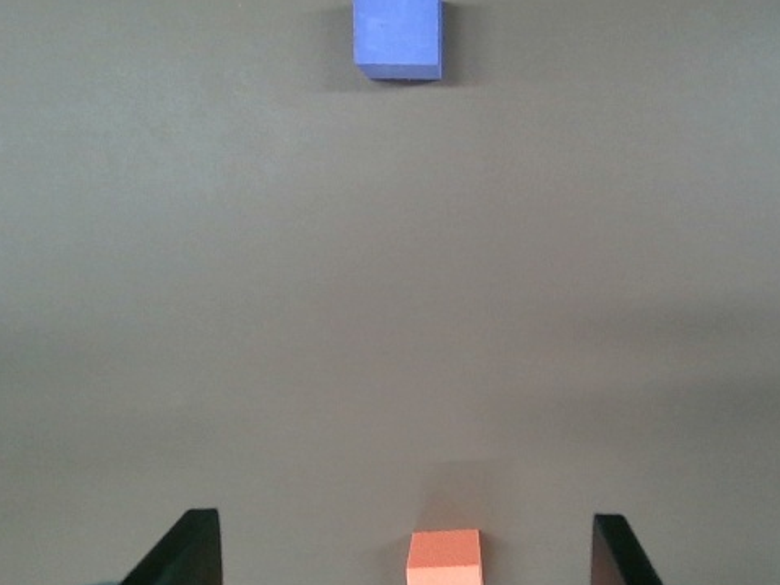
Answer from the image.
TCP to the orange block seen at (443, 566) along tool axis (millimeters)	330
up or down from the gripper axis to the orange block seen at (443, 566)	down
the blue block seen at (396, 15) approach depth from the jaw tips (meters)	0.302
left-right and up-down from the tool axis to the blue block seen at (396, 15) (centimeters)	2.6 left / 22.2 up
